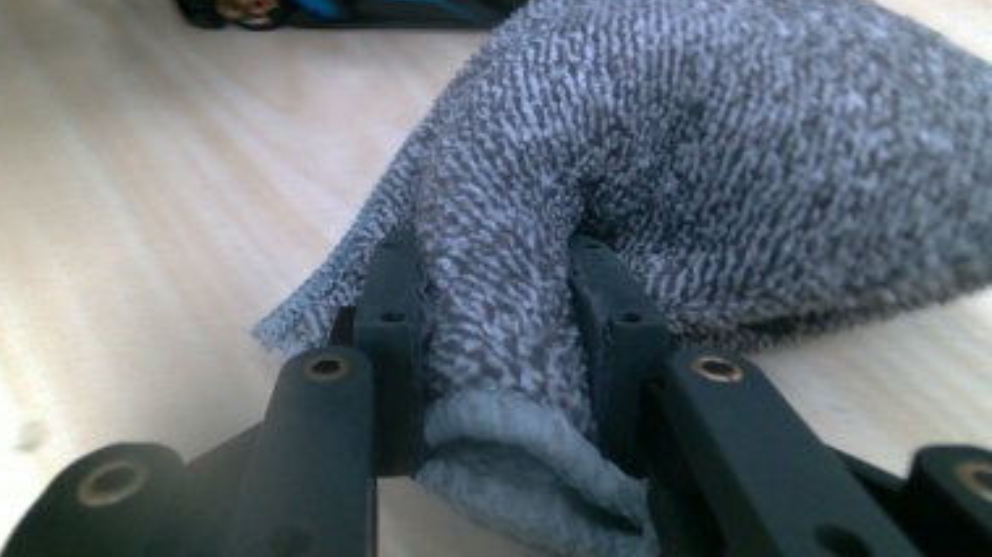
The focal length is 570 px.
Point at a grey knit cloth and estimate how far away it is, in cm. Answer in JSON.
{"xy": [705, 113], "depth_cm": 8.5}
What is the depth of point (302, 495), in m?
0.05
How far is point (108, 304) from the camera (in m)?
0.13
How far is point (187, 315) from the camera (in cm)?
12.7
